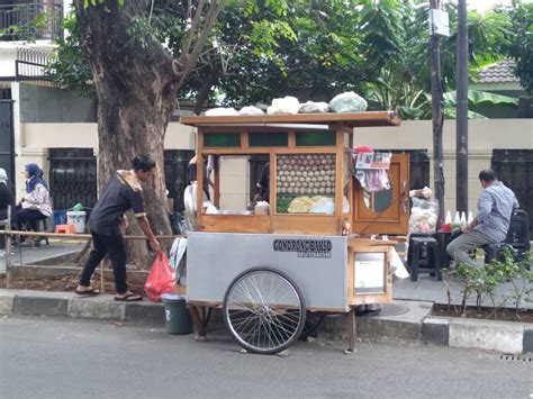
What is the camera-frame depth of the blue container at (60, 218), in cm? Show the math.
Opposite edges: (59, 209), (59, 224)
Actual size across the line of sight ≈ 31.3 cm
Size in the image = 224 - 209 = 15 px
Focal length ≈ 710 px
Distance from the camera = focal length * actual size / size in the image = 710 * 31.3 / 15 = 1481.5 cm
